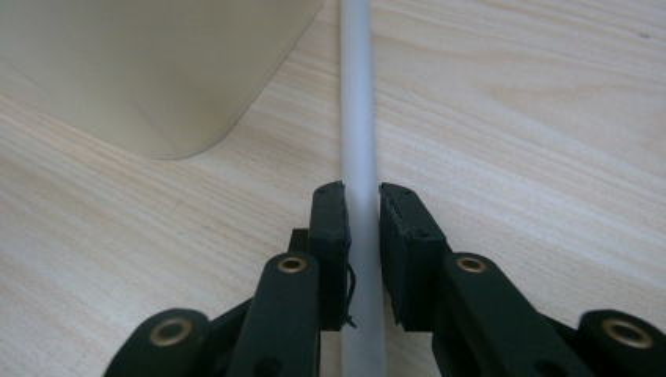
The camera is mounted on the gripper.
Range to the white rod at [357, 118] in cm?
12.3

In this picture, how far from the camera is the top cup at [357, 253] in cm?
no top cup visible

